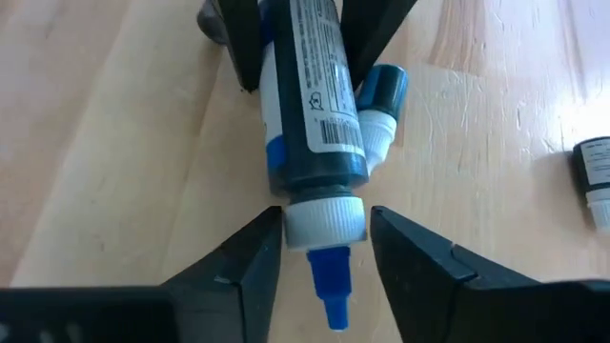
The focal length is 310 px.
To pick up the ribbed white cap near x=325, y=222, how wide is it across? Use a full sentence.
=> The real-world width of the ribbed white cap near x=325, y=222 is close to 1.4 centimetres.
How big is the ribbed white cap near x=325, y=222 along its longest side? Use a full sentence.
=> The real-world length of the ribbed white cap near x=325, y=222 comes to approximately 2.4 centimetres.
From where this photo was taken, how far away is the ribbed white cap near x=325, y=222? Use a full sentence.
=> The distance from the camera to the ribbed white cap near x=325, y=222 is 9.0 centimetres.
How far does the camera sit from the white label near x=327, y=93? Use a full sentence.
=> From the viewpoint of this photo, the white label near x=327, y=93 is 9.7 centimetres away.
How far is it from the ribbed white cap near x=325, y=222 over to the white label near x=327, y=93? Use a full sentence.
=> The distance from the ribbed white cap near x=325, y=222 to the white label near x=327, y=93 is 4.0 centimetres.
